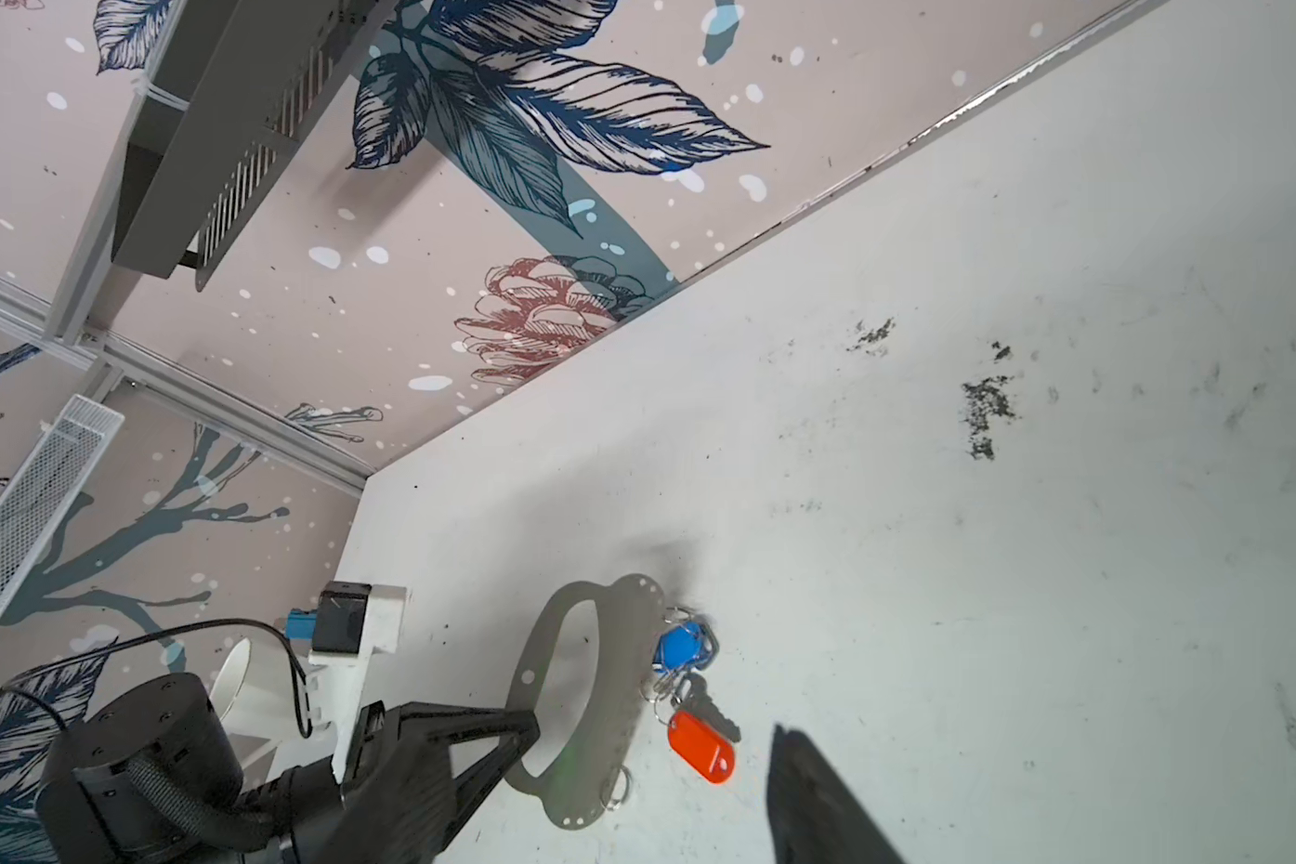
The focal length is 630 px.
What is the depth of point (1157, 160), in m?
0.337
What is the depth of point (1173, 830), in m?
0.223
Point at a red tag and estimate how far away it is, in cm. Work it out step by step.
Position in the image: (701, 747)
Opposite edges: (669, 724), (732, 771)
Size in the image = √((732 − 669)² + (771 − 724)²) = 79 px
Actual size ≈ 4.3 cm
Depth = focal length × actual size / size in the image = 630 × 4.3 / 79 = 34.3 cm
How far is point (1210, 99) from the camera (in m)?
0.331
